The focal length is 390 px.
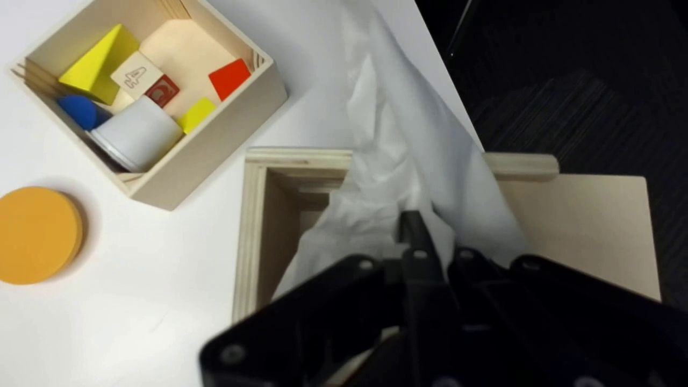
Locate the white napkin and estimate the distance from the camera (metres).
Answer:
(370, 215), 0.176 metres

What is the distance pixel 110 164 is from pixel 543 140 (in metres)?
1.116

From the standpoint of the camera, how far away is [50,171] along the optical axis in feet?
1.046

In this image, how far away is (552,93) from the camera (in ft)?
3.739

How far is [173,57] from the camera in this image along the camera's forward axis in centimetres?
33.4

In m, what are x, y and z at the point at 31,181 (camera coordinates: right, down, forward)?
(-0.254, -0.011, 0.318)

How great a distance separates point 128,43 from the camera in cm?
32.1

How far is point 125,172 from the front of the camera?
0.278m

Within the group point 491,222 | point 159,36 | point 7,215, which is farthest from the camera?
point 159,36

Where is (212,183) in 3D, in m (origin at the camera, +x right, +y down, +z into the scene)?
(-0.109, -0.010, 0.317)

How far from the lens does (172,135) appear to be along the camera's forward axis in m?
0.285

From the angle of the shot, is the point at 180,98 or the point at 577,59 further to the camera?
the point at 577,59

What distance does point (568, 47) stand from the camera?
3.823 feet

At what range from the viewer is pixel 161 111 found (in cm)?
27.8

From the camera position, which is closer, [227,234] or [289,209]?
[289,209]

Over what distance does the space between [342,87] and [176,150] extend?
0.145 m

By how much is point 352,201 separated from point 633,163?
121.8 cm

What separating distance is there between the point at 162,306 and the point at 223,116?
6.02 inches
